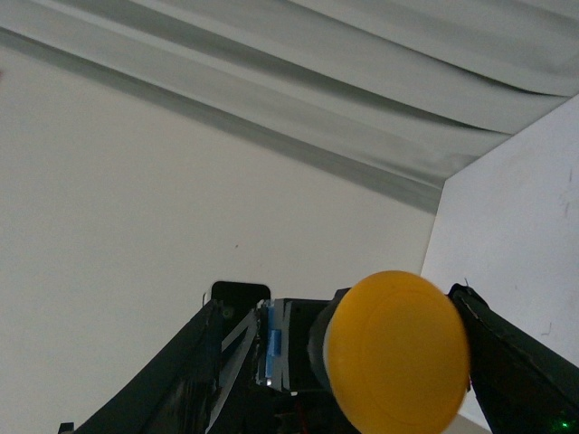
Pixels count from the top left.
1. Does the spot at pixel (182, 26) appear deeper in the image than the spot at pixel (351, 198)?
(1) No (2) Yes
(1) No
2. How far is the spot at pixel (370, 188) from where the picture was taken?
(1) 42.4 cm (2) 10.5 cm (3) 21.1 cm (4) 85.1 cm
(4) 85.1 cm
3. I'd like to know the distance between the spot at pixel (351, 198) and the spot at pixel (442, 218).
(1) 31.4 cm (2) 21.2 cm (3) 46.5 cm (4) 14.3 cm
(2) 21.2 cm
